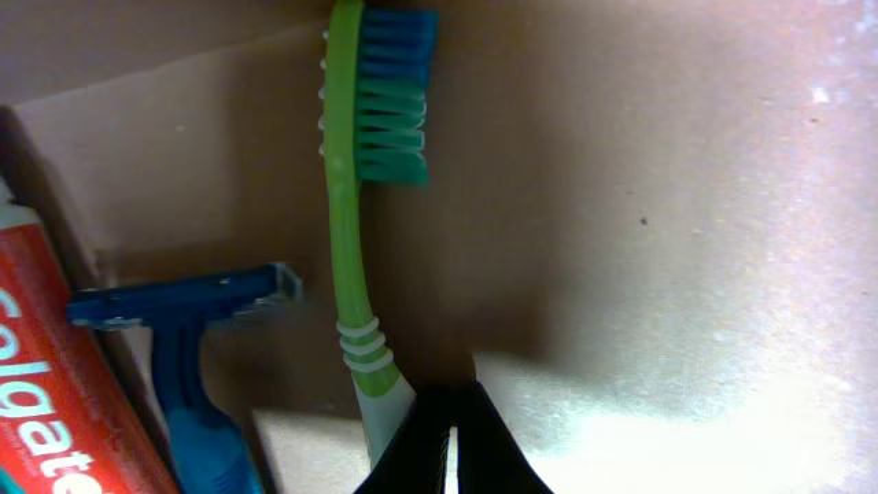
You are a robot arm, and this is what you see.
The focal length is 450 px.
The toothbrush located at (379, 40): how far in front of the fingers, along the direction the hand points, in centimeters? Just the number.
1.5
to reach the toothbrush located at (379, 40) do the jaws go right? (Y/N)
N.
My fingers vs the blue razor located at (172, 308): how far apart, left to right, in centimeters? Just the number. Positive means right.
-5.0
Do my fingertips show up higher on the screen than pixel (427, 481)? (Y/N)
Y.
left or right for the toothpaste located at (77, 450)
left
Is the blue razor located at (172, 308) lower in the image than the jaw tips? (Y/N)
N.
